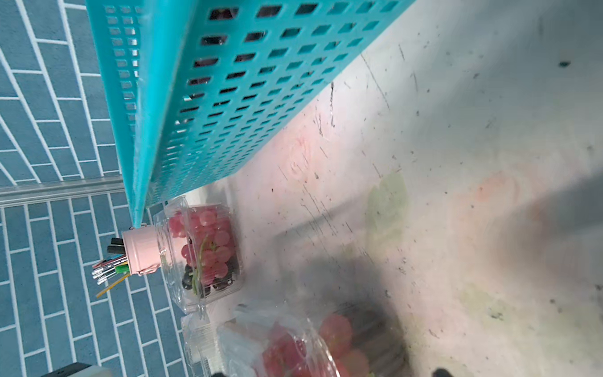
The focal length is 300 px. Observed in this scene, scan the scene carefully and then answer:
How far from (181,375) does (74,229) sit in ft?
1.419

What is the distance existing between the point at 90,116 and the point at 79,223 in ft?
0.990

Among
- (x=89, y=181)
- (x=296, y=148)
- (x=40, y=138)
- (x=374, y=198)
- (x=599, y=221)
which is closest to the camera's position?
(x=599, y=221)

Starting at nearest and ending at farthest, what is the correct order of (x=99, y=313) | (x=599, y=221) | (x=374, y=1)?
1. (x=599, y=221)
2. (x=374, y=1)
3. (x=99, y=313)

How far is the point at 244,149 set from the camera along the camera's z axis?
237 millimetres

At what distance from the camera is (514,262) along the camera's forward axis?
10.8cm

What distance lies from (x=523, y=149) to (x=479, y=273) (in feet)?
0.164

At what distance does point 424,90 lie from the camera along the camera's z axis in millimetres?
133

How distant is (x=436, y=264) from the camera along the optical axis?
0.137m

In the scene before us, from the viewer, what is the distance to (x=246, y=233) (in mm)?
352

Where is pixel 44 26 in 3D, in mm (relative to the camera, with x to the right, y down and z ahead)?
(-349, -205, 448)

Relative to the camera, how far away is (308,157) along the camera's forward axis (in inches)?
8.64

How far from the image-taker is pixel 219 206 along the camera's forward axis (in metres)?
0.379

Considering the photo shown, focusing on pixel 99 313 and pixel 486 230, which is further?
pixel 99 313

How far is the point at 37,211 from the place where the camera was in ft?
2.501

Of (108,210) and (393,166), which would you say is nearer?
(393,166)

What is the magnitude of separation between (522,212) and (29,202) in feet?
3.220

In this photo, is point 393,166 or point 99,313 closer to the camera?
point 393,166

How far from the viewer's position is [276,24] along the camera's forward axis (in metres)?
0.100

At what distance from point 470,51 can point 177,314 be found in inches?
34.06

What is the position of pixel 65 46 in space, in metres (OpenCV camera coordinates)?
(-0.348, -0.195, 0.484)

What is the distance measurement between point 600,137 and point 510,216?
0.034 metres

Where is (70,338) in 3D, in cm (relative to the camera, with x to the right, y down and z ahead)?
(-51.9, 31.9, 69.1)
